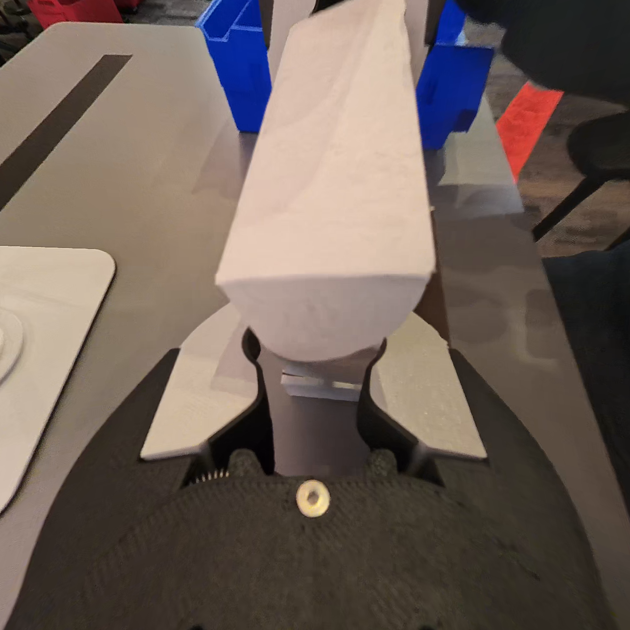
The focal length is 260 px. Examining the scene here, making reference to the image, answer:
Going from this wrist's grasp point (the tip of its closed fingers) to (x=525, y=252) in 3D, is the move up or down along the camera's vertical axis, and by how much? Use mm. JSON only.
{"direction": "up", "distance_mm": 53}

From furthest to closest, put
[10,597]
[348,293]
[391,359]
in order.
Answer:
[10,597]
[391,359]
[348,293]

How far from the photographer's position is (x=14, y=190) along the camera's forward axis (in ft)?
0.987

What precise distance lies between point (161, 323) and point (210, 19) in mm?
315

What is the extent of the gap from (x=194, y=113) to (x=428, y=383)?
1.526ft

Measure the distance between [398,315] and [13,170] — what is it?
19.16 inches

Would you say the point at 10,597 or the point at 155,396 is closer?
the point at 155,396

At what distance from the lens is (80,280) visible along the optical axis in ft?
0.807

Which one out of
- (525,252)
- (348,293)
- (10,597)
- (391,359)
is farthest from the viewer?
(525,252)

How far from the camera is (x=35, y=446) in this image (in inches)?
7.35

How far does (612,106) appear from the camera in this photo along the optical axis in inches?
65.73

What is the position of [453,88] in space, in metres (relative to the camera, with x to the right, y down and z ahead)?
(0.141, -0.230, 0.268)

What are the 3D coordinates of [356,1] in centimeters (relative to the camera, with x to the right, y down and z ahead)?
(1.8, -13.4, 11.3)

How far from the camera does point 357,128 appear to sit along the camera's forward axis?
3.12 inches

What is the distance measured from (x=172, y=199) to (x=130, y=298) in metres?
0.128

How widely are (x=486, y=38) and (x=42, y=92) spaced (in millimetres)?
3087

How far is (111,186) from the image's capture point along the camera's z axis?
0.305 meters

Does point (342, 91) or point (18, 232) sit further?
point (18, 232)

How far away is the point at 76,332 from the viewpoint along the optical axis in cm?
22.4

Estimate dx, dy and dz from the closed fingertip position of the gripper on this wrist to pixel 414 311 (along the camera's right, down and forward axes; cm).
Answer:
(9.0, 0.7, 9.6)

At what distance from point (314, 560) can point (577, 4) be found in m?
0.351

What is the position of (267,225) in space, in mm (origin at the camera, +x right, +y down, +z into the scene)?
(-13, -23, 69)

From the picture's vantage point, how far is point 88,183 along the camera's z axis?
0.307 m

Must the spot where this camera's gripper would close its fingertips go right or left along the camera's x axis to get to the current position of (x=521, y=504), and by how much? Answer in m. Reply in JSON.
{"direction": "right", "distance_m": 0.040}

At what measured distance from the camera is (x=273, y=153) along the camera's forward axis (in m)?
0.080

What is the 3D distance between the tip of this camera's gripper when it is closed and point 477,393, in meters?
0.089

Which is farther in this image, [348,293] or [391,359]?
[391,359]
